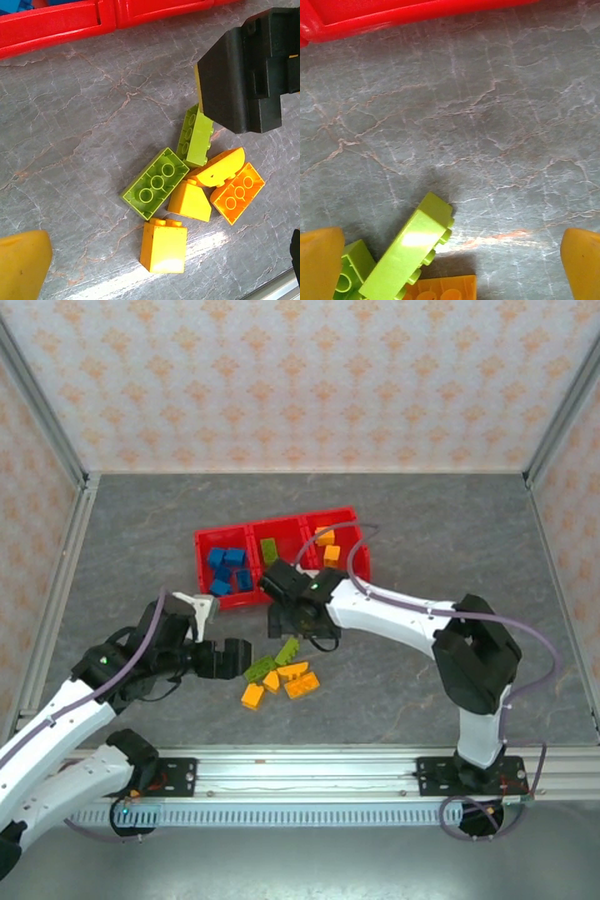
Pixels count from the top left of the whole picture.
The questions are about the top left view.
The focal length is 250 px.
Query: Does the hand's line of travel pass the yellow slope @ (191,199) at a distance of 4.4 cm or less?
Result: No
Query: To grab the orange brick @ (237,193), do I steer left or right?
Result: Pretty sure it's right.
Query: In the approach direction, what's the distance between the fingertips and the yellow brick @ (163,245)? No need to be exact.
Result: Close to 9 cm.
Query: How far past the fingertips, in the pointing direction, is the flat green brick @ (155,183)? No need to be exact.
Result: Estimated 13 cm.
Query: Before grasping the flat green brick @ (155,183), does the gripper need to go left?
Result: Yes
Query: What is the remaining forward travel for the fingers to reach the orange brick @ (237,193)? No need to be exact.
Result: 15 cm in the pointing direction.
